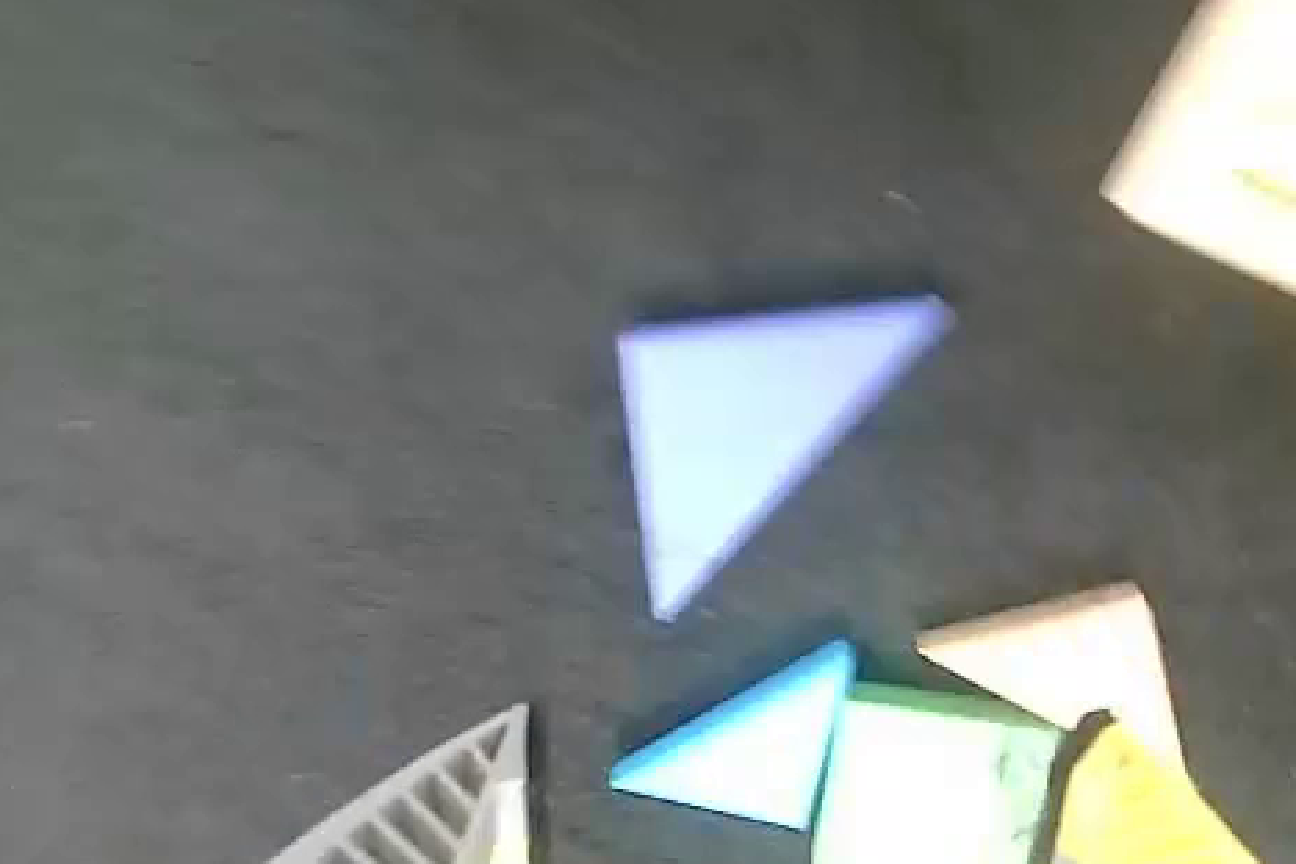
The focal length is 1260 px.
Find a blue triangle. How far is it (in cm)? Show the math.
Location: (743, 743)
Endpoints: (725, 703), (792, 825)
Size in the image = √((792 − 725)² + (825 − 703)²) = 139 px
True size ≈ 2.4 cm
Distance from the camera = focal length × true size ÷ size in the image = 1260 × 2.4 ÷ 139 = 21.8 cm
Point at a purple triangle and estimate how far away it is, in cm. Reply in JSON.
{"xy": [746, 414], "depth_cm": 19.8}
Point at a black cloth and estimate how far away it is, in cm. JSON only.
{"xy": [167, 236], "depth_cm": 20.2}
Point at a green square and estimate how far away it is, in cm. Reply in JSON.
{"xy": [937, 796], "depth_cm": 20.6}
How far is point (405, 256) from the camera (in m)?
0.197
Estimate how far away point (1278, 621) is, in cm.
19.7
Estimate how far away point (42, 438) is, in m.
0.217
